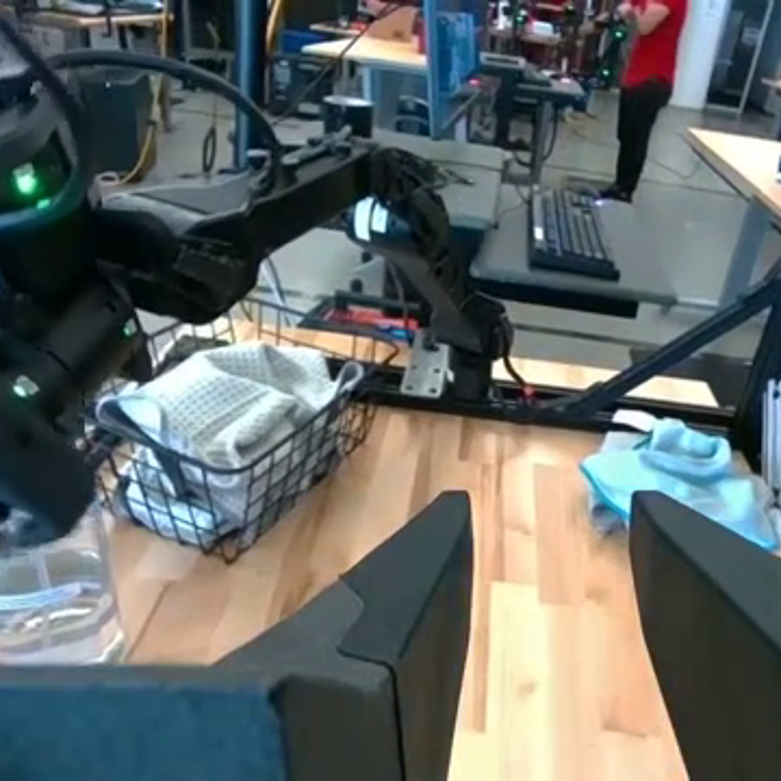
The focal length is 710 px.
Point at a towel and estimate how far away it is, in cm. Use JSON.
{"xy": [673, 458], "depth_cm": 76.2}
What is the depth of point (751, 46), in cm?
515.9
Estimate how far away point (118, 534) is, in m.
0.633
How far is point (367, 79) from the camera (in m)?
3.108
